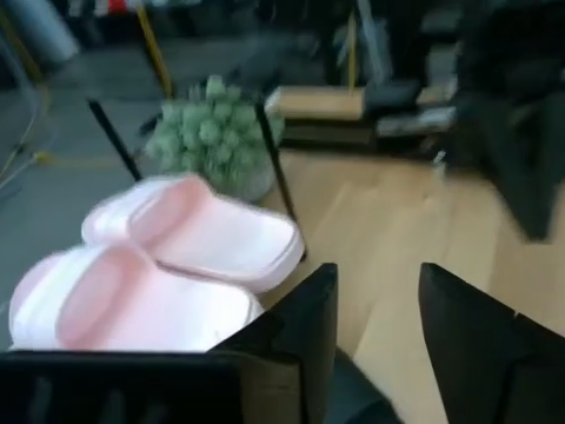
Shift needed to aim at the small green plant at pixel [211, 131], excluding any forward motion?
left by 14.3 centimeters, up by 0.3 centimeters

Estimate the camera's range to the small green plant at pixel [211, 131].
39.5 centimeters

